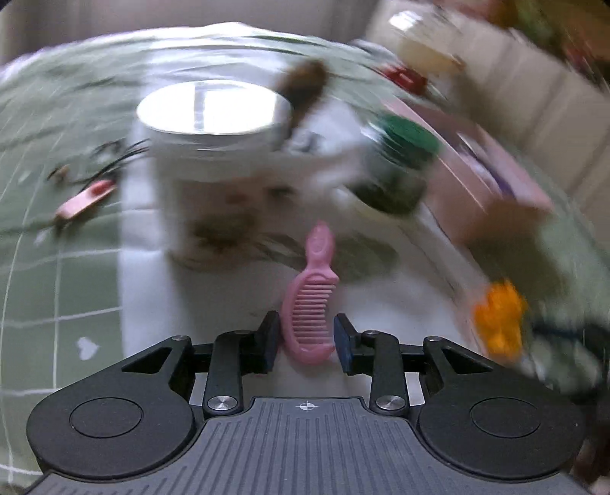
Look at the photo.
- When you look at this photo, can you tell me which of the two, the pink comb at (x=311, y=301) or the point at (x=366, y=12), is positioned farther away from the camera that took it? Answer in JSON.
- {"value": "point at (x=366, y=12)"}
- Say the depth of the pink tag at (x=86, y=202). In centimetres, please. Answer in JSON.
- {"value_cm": 17.1}
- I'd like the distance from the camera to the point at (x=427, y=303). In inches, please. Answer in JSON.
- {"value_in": 7.8}
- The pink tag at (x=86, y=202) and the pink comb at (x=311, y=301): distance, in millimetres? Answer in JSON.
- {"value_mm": 187}
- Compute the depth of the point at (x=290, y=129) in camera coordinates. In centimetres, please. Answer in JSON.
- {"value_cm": 21.1}
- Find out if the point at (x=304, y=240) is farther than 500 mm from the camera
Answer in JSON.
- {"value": false}
